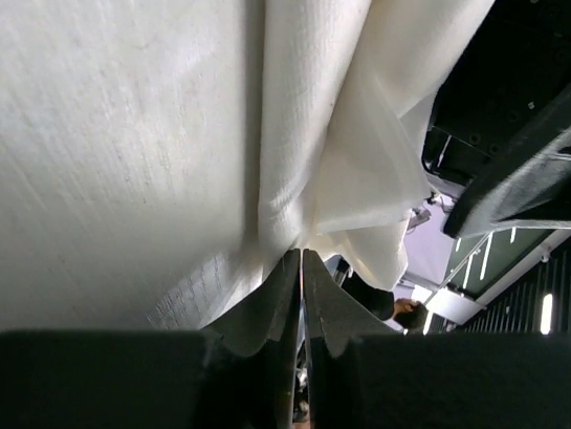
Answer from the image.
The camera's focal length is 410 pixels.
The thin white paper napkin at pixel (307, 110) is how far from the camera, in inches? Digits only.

4.1

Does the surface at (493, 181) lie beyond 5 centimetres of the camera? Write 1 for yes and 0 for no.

1

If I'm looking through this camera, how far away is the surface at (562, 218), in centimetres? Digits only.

14.0

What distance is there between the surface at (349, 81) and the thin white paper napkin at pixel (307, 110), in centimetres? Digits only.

2.4

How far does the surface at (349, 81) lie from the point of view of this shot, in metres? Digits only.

0.119

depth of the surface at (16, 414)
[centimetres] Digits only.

3.0

